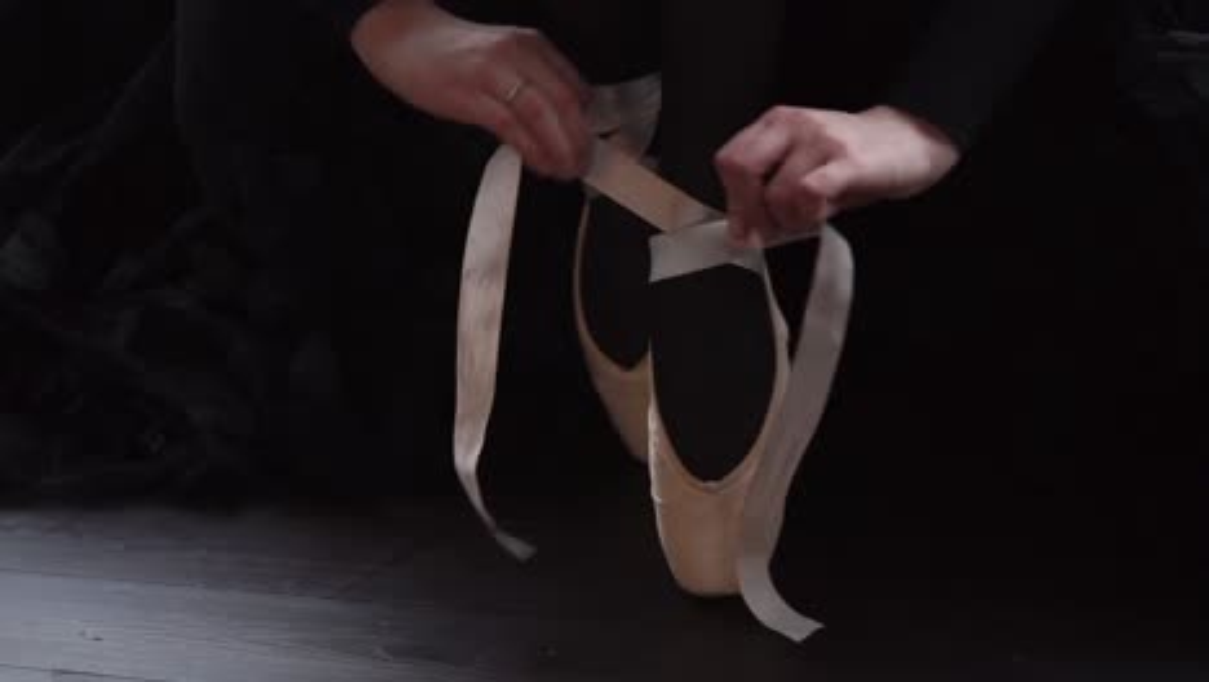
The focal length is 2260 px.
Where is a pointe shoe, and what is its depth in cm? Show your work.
Position in the image: (709, 502)
Edges: (680, 585), (765, 275)
Apparent span = √((765 - 680)² + (585 - 275)²) = 321 px
True span ≈ 16.5 cm
Distance from the camera = focal length × true span / apparent span = 2260 × 16.5 / 321 = 116.2 cm
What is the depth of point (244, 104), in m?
1.336
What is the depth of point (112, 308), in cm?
135.8
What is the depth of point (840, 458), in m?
1.307
